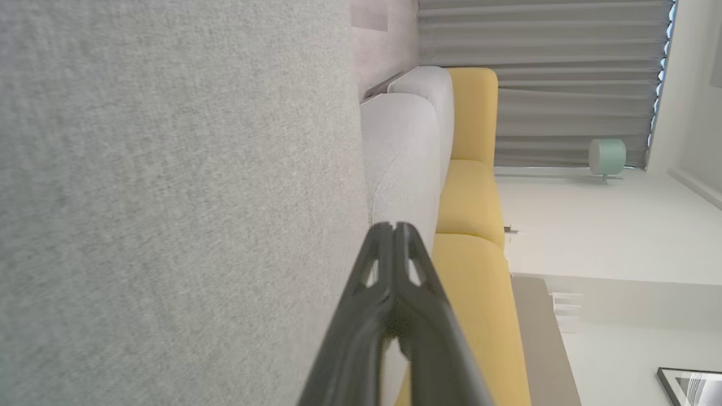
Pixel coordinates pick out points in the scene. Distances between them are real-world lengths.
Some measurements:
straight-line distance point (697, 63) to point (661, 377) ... 266 cm
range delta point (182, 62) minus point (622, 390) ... -143 cm
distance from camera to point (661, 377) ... 161 cm
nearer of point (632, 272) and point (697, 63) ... point (632, 272)
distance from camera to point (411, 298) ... 8 cm
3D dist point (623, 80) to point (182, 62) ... 386 cm
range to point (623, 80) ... 314 cm
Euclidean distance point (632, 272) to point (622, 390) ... 62 cm
